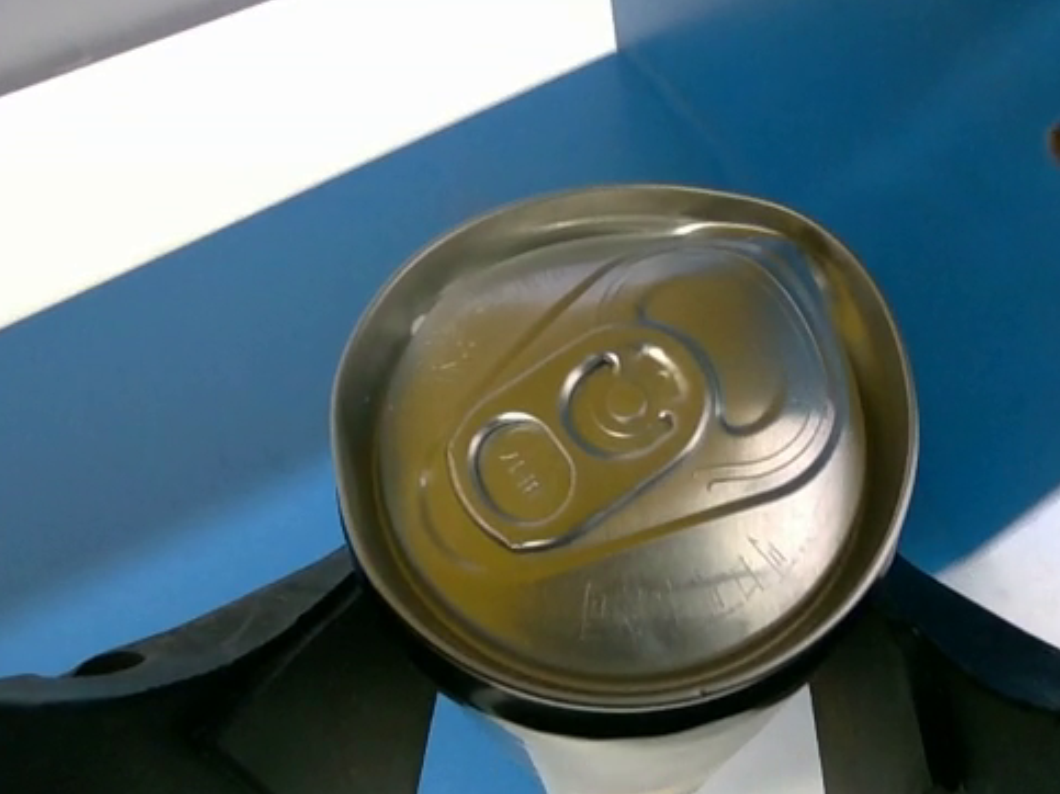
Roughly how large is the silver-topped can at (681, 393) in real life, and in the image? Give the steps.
Actual size: about 6.1 cm
Opposite edges: (423, 657), (834, 239)
Apparent size = sqrt((834 - 423)^2 + (657 - 239)^2) = 586 px
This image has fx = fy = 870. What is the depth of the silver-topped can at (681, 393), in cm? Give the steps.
Distance from the camera = focal length * actual size / apparent size = 870 * 6.1 / 586 = 9.1 cm
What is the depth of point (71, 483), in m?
0.245
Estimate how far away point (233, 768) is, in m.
0.070
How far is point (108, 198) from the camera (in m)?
0.292
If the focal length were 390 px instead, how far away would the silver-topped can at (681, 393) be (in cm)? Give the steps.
Distance from the camera = focal length * actual size / apparent size = 390 * 6.1 / 586 = 4.1 cm
